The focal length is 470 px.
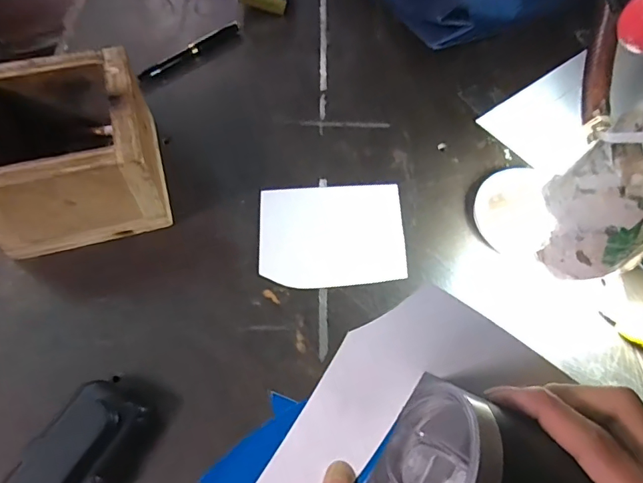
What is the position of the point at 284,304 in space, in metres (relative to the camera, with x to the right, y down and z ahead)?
(-0.028, 0.048, 0.351)

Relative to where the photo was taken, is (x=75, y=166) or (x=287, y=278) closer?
(x=75, y=166)

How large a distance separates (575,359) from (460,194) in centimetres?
15.9

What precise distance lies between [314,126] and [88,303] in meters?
0.24

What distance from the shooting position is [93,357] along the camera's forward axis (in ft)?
1.05

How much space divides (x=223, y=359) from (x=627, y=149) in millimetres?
277

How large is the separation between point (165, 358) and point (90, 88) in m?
0.22

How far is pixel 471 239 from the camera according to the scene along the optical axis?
0.39 m

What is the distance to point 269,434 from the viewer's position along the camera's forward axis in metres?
0.23

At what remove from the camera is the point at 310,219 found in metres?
0.39

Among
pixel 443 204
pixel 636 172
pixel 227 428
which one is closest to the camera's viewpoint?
pixel 636 172

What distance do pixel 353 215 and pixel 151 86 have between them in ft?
0.80

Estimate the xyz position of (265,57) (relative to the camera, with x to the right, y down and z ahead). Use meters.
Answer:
(-0.056, -0.186, 0.493)

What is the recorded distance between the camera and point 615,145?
263mm

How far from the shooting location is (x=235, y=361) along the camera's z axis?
0.33 m

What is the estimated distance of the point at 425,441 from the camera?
210 millimetres

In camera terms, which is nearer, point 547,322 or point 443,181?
point 547,322

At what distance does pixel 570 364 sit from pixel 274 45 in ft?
1.34

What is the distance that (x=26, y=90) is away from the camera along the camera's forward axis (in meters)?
0.37

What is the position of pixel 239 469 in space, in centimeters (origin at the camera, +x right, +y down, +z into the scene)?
(-4.0, 11.1, 22.3)

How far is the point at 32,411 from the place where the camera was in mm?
299

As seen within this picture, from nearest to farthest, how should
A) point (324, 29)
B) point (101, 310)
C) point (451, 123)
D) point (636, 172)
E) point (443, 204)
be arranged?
1. point (636, 172)
2. point (101, 310)
3. point (443, 204)
4. point (451, 123)
5. point (324, 29)

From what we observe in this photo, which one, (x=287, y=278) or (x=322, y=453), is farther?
(x=287, y=278)
